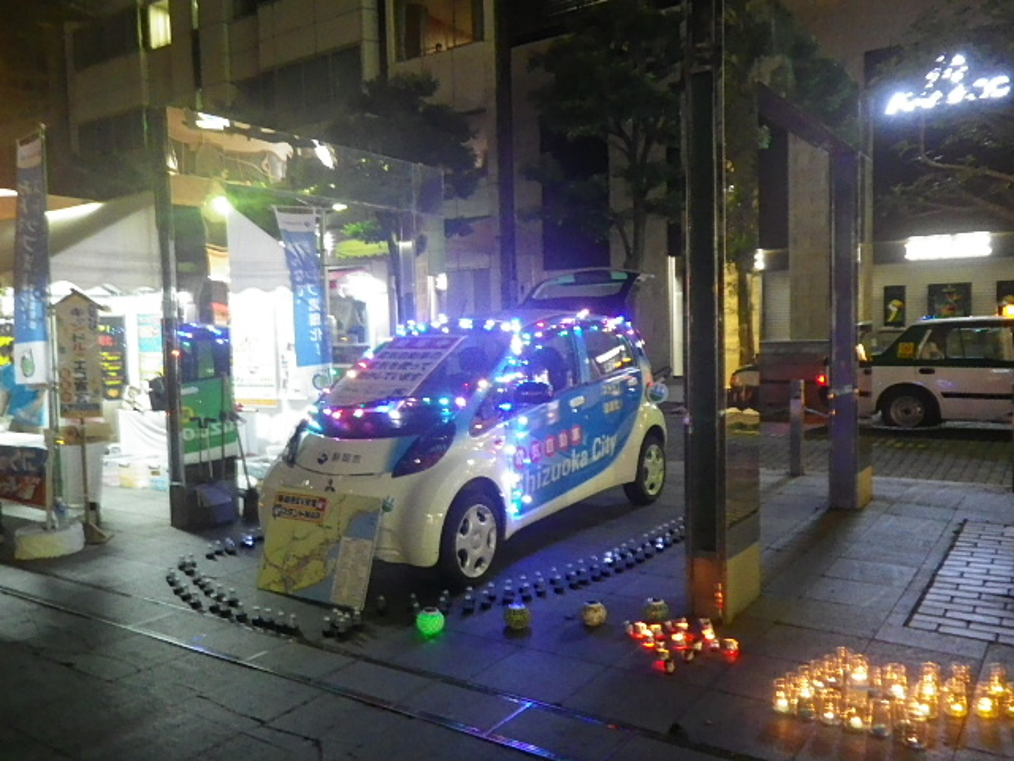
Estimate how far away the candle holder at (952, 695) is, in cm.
299.7
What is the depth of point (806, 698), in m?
2.979
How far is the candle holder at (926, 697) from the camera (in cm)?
298.8
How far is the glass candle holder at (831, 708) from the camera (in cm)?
287.7
